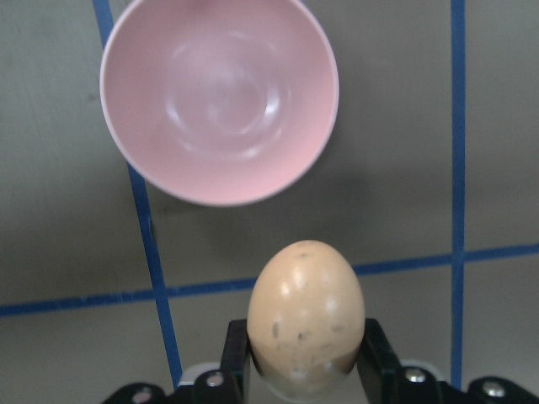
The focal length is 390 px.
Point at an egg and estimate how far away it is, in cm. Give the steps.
Pixel: (306, 315)
Edges: (247, 321), (364, 321)
Span in the image = 364 - 247 = 117 px
True span ≈ 4.3 cm
Depth = focal length * true span / span in the image = 390 * 4.3 / 117 = 14.3 cm
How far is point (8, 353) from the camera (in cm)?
32.6
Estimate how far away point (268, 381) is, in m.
0.141
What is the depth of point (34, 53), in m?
0.268
